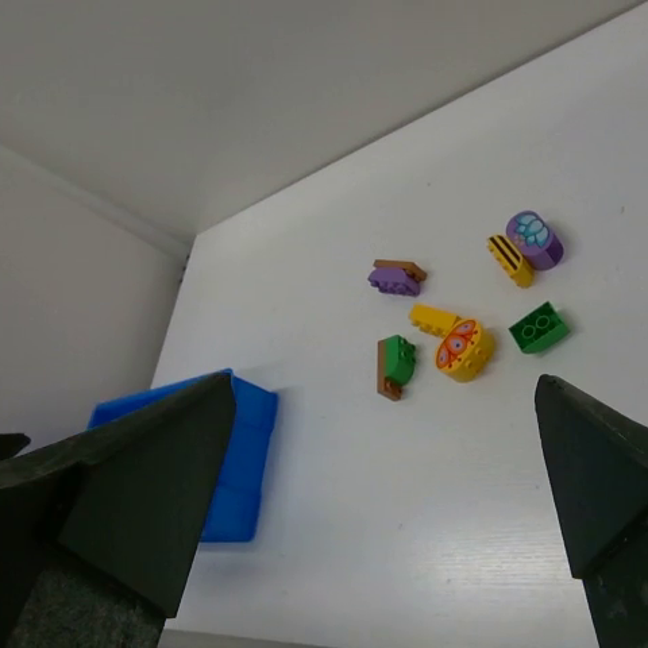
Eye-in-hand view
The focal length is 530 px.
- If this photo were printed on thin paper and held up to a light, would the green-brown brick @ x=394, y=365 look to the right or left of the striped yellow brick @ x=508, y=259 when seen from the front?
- Left.
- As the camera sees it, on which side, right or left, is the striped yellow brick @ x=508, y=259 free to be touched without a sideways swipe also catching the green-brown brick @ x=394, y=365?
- Right.
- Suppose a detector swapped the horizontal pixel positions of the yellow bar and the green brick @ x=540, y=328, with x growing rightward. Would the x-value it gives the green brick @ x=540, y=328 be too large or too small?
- Too small.
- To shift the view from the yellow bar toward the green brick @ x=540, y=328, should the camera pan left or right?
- Right.
